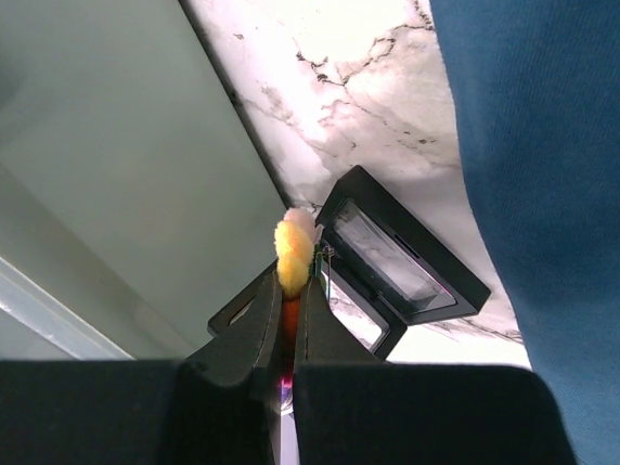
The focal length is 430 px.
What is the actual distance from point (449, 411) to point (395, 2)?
0.095m

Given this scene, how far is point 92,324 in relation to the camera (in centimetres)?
16.5

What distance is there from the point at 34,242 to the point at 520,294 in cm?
15.4

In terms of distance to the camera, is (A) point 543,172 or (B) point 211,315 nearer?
(A) point 543,172

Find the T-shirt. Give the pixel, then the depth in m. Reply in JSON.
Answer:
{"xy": [573, 182], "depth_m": 0.086}

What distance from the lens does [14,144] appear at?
130 mm

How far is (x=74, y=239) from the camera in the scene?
152 mm

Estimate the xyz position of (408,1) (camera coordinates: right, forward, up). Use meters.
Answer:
(0.022, 0.095, 0.052)

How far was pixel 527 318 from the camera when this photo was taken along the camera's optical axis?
12.3 centimetres

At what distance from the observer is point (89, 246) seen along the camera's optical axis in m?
0.157

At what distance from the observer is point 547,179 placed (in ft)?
0.293

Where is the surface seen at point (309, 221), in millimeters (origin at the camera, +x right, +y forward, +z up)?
(0, 137, 3)

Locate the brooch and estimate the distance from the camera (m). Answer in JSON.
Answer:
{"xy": [294, 248], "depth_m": 0.128}

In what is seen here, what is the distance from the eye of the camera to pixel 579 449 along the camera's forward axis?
0.495ft

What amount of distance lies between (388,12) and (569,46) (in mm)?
45

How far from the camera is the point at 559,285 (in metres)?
0.107

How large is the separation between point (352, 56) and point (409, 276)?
92 mm

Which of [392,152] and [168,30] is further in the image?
[168,30]

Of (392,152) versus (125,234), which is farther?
(125,234)
